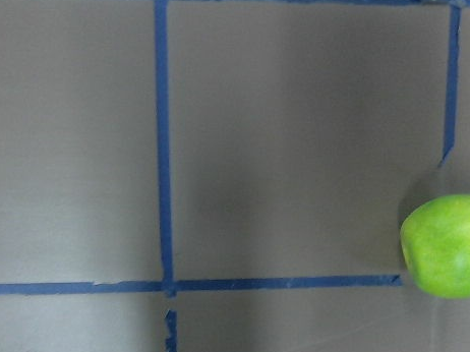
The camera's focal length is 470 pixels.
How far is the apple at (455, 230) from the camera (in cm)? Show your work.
True size ≈ 8.3 cm
Edge pixels: (455, 194), (455, 297)
Size in pixels = 297 − 194 = 103 px
Depth = focal length × true size / size in pixels = 470 × 8.3 / 103 = 37.9 cm
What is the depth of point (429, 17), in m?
0.387
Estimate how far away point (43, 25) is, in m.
0.367
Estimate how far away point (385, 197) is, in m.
0.406
